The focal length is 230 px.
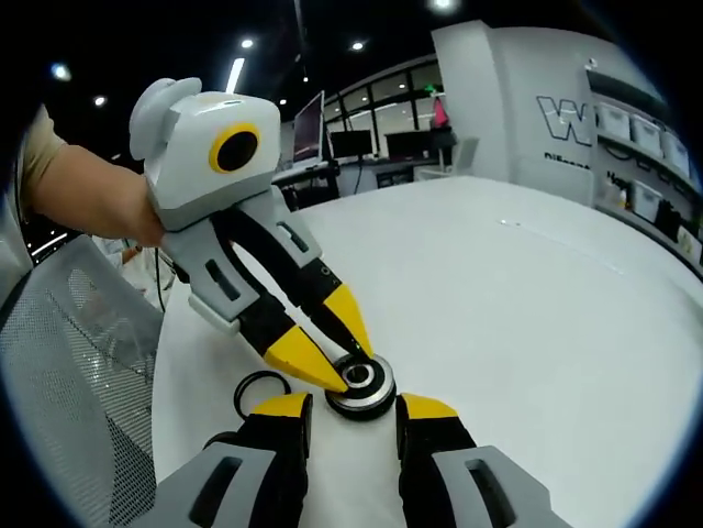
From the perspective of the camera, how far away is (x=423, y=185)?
73.5 centimetres

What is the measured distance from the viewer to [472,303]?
0.660 ft

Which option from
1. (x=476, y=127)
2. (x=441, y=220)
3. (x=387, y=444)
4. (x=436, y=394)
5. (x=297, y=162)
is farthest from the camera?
(x=476, y=127)

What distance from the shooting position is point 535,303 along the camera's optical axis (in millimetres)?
182

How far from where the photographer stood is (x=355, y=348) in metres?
0.136

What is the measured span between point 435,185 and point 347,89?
12.409 feet

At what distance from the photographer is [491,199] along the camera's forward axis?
1.725ft

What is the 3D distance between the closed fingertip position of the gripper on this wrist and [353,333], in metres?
0.031

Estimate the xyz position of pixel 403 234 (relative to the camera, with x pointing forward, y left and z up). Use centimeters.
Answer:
(35.9, -7.8, 7.0)

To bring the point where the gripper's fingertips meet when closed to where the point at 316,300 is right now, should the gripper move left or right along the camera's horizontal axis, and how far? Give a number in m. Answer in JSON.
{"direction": "left", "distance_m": 0.025}

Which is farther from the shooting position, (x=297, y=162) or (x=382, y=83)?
(x=382, y=83)

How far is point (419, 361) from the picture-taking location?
157 millimetres

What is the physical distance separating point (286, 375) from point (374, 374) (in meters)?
0.071

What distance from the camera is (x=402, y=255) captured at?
0.299 meters

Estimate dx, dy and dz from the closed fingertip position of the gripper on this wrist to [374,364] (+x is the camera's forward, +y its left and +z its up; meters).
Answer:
(0.011, -0.008, 0.009)

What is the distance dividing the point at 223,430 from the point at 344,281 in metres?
0.195

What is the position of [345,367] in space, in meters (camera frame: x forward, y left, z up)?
(0.137, 0.006, -0.055)

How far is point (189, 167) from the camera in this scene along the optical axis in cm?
7.4

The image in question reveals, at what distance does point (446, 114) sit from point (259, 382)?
2.453 meters

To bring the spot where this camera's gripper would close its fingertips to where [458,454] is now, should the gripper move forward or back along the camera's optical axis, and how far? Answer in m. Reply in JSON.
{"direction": "back", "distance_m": 0.078}

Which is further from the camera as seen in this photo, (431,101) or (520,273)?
(431,101)

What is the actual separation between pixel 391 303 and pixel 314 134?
0.628m

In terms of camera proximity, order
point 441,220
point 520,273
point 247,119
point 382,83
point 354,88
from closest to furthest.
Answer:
point 247,119
point 520,273
point 441,220
point 382,83
point 354,88

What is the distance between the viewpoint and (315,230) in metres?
0.438

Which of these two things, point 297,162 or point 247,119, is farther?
point 297,162

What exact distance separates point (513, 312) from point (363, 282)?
6.37 inches

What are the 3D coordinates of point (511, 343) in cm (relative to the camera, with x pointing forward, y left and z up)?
(15.0, -12.6, -5.2)
